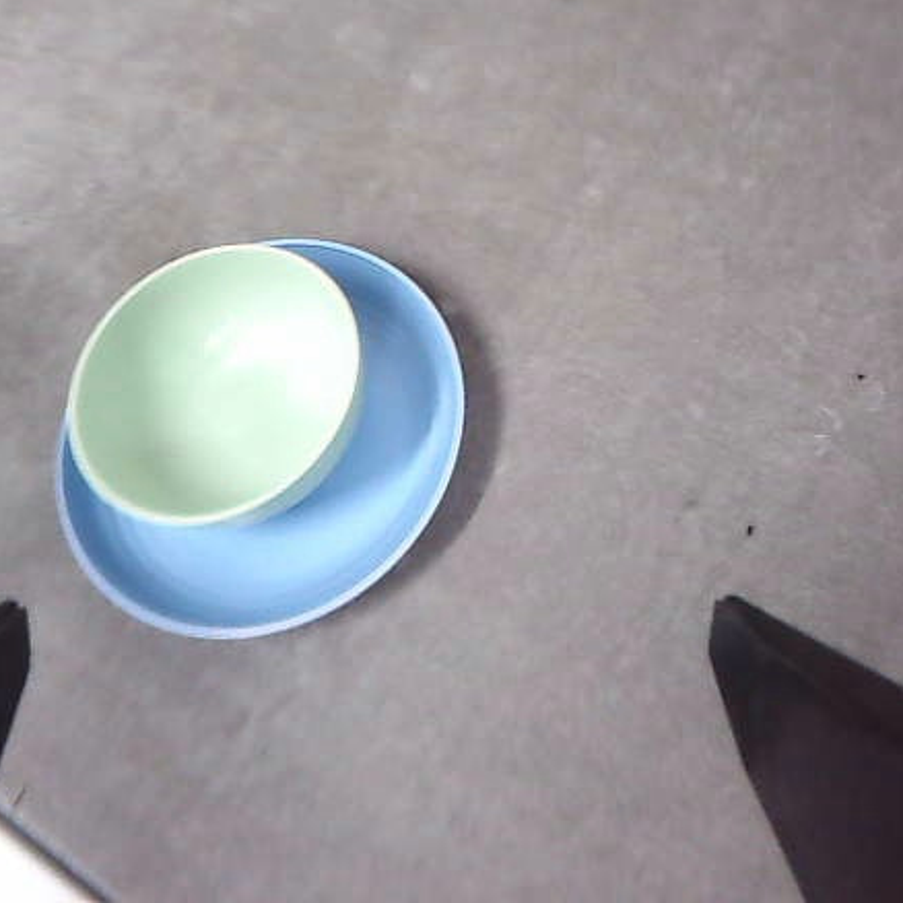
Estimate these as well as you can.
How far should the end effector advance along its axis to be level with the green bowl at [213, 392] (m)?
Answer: 0.317 m
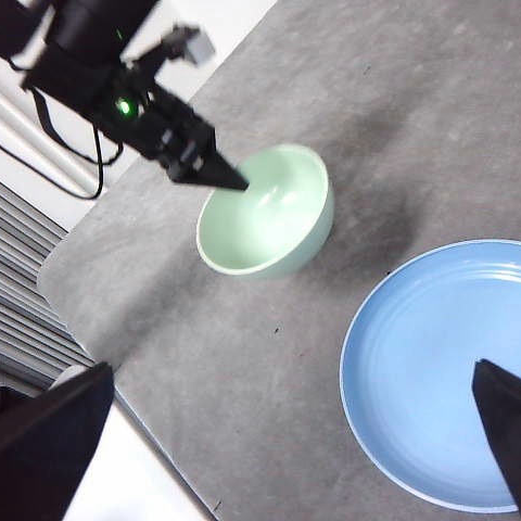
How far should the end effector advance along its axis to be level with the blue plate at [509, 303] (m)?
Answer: 0.226 m
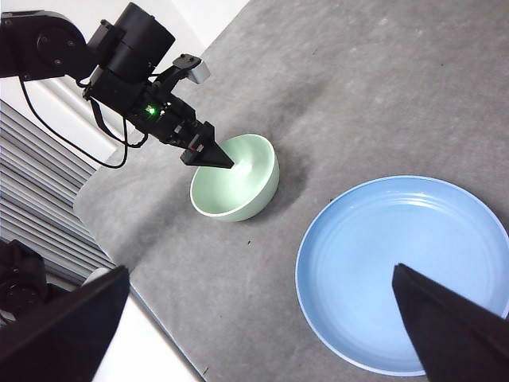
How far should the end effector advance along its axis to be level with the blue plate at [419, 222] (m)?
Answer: 0.227 m
